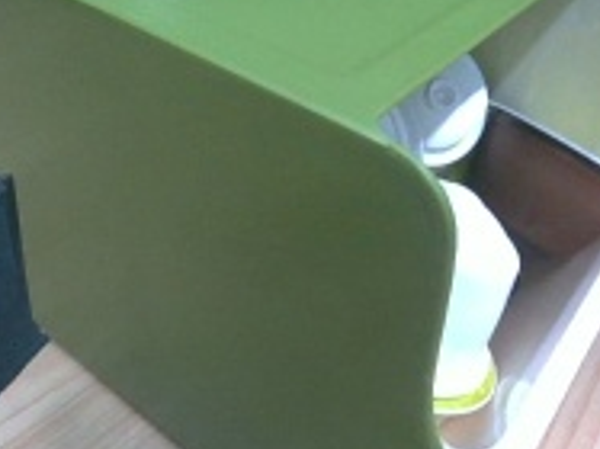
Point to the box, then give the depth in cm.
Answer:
[264, 168], 11.4 cm

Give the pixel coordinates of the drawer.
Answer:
[566,280]

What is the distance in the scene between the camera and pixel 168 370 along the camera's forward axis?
17.7 cm

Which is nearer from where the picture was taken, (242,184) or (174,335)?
(242,184)

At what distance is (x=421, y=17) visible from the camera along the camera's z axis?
0.450 feet

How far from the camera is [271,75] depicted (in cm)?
10.8

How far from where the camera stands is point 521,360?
0.167m

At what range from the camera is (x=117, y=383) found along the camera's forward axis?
20.4 cm

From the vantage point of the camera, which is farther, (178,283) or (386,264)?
(178,283)

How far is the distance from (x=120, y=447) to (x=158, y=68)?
0.123m

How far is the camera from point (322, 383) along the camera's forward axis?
0.135m

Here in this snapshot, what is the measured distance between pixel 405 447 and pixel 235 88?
0.071m

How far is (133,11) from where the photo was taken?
0.397ft

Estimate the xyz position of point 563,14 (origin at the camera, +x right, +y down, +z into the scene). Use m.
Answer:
(0.079, -0.063, 0.205)

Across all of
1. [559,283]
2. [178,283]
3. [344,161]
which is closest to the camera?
[344,161]

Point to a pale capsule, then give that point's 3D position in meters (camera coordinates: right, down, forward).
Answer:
(473, 280), at (0.036, 0.012, 0.146)

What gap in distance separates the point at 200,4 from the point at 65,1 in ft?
0.083

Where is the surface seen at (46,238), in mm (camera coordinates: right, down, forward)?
(-67, 4, 186)

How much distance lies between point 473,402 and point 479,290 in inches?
1.02

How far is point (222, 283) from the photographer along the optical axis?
0.141 metres

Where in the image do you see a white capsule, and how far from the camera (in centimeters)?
(441,113), 18.8 centimeters
